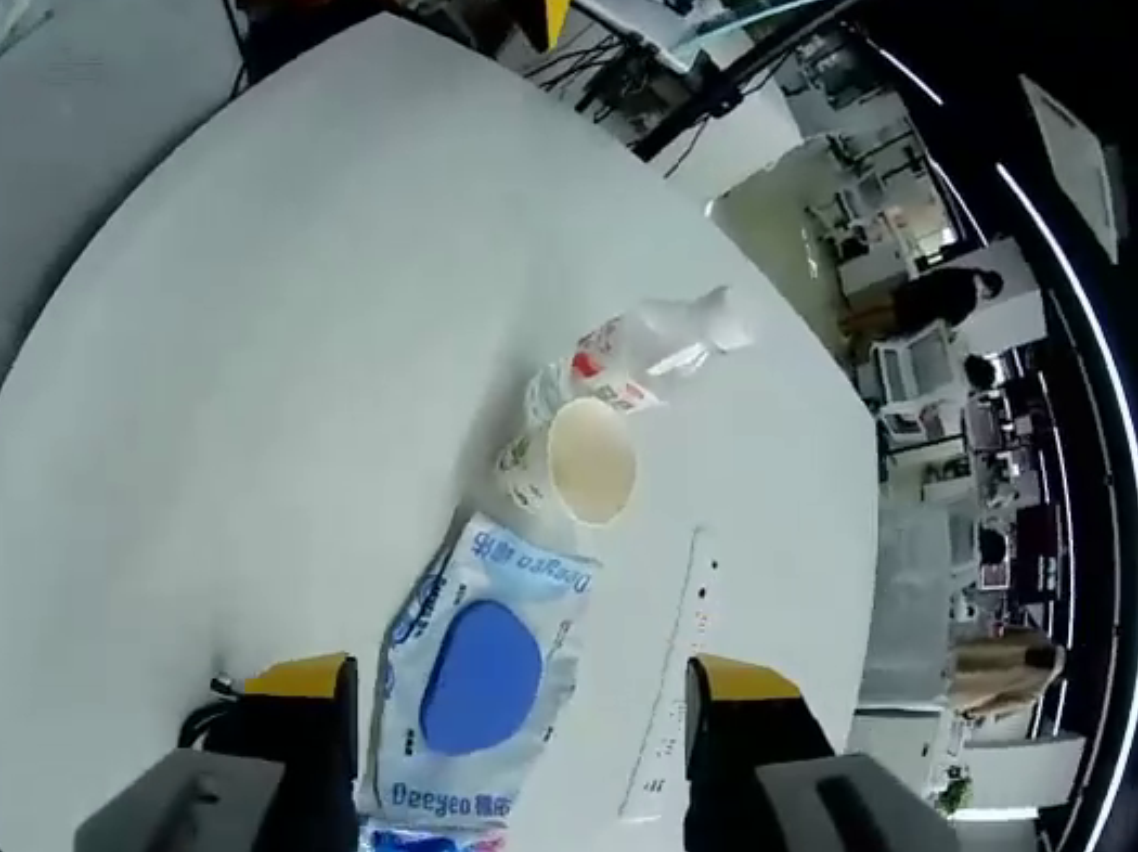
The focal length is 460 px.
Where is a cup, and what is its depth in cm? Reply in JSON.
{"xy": [586, 460], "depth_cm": 26.3}
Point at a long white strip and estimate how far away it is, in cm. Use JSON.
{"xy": [673, 666], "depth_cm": 36.6}
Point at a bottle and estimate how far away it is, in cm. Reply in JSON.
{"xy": [640, 352], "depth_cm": 23.7}
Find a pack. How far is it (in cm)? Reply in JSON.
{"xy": [488, 710], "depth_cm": 26.7}
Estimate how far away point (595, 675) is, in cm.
32.6
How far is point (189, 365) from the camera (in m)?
0.23
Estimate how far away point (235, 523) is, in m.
0.23
